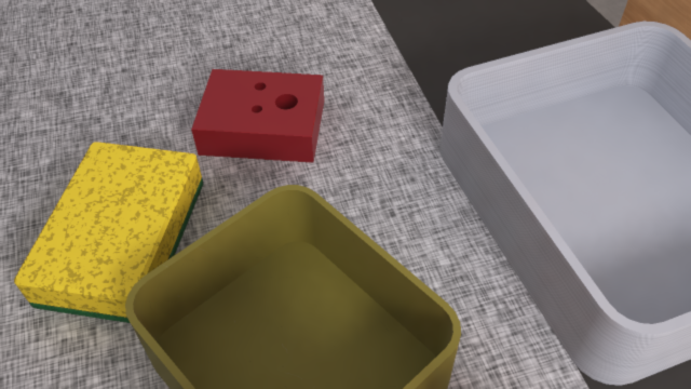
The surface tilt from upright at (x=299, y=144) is 0°.
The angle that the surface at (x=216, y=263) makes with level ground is 90°.
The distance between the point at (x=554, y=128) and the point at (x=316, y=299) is 8.6 in.
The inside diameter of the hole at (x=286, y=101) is 0.6 in.
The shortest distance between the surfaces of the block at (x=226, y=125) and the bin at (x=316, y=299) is 2.6 in.
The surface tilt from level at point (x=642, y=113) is 0°.
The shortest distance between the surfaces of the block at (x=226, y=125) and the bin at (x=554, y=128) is 3.4 in.
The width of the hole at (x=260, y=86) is 0.3 in.
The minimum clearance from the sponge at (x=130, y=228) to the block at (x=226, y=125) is 0.9 in.
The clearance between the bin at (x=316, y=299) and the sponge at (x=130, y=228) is 0.4 in.
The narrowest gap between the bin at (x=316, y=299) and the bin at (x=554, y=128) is 2.6 in.
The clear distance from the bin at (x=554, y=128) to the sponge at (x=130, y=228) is 6.5 in.
